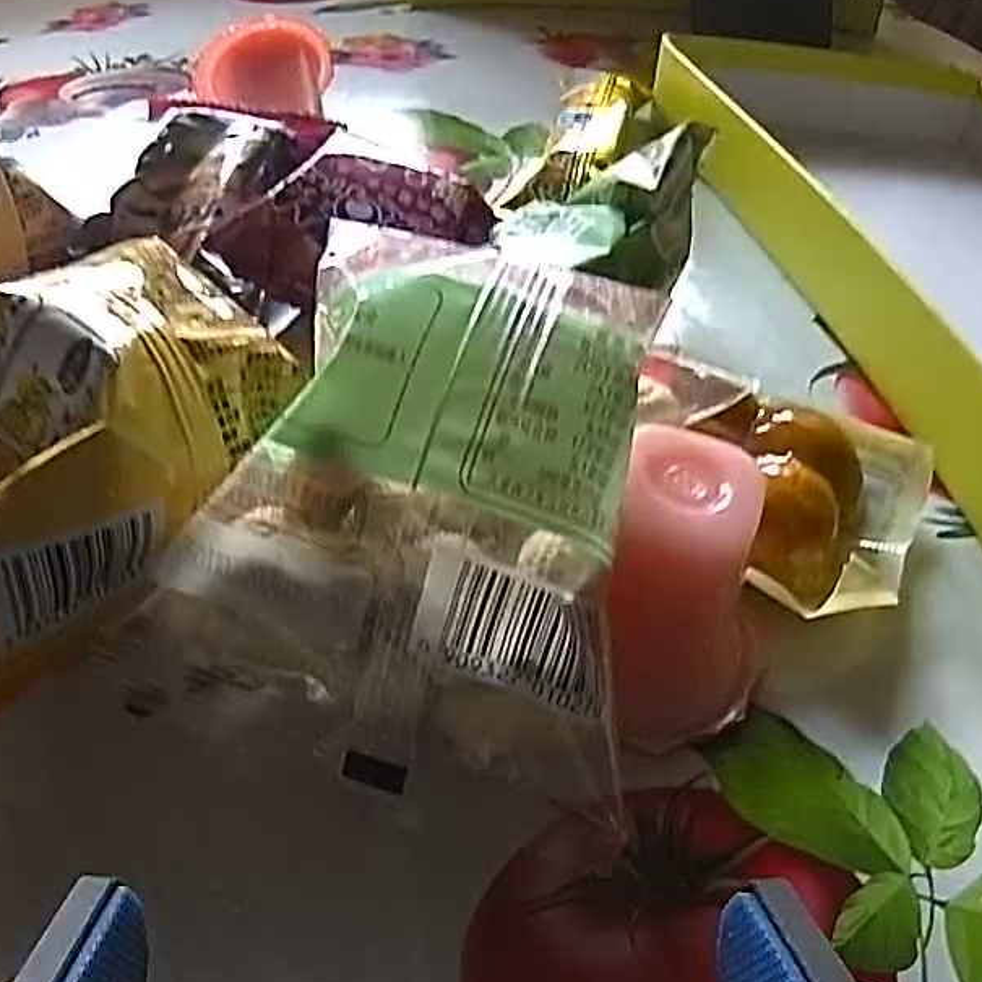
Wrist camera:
1. In the picture, is moving to the pink jelly cup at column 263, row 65 from the centre a move towards or away from the left edge?
[A] towards
[B] away from
[A] towards
2. The pink jelly cup lands on which side, left or right, if the image is flipped side-to-side?
[A] left
[B] right
[B] right
